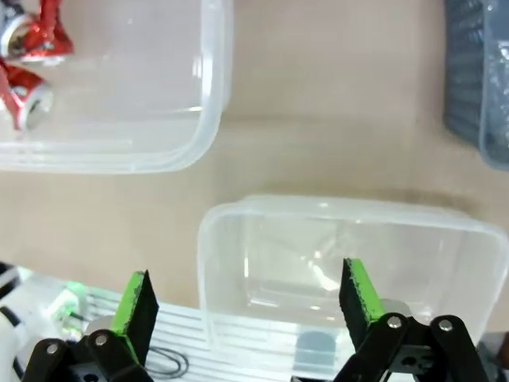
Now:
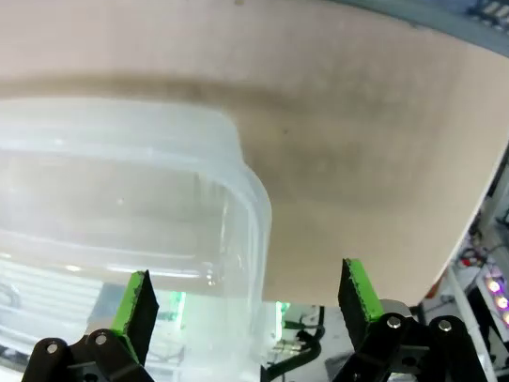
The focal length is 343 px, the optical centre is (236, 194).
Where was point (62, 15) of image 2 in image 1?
[383, 152]
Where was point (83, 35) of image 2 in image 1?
[394, 166]
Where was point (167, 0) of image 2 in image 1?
[441, 152]
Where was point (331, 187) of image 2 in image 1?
hidden
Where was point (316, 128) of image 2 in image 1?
[498, 218]
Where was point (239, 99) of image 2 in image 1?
[467, 205]
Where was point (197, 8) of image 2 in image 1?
[455, 158]
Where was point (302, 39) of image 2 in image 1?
[496, 174]
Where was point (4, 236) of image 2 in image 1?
[275, 298]
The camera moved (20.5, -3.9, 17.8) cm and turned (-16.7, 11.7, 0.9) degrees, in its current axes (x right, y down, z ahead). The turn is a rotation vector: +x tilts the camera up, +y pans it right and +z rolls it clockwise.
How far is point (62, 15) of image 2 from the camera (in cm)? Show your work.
Match in image 1: (383, 152)
Lens distortion: too large to triangulate
Depth by eye ≈ 18.3 cm
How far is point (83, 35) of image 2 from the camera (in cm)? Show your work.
Match in image 1: (394, 166)
Lens distortion: too large to triangulate
Depth by eye ≈ 19.1 cm
